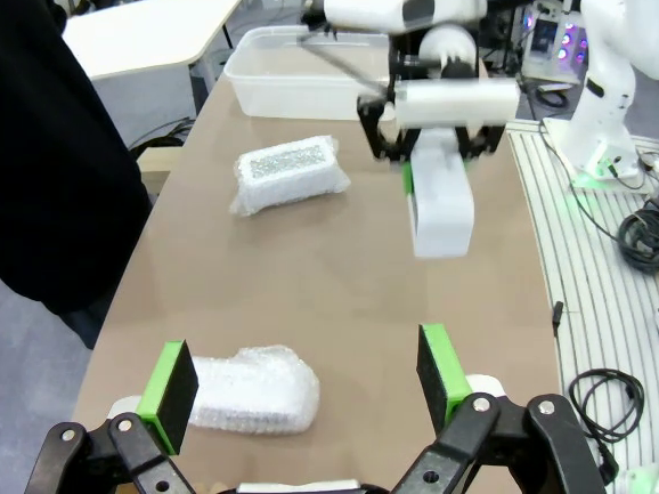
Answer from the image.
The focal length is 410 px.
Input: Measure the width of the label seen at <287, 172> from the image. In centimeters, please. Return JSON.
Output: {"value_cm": 9}
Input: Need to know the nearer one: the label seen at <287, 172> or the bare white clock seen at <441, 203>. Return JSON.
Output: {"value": "bare white clock"}
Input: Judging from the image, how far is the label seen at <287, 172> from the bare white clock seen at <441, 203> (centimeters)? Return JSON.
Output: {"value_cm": 30}
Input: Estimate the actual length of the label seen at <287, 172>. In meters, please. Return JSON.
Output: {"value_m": 0.15}
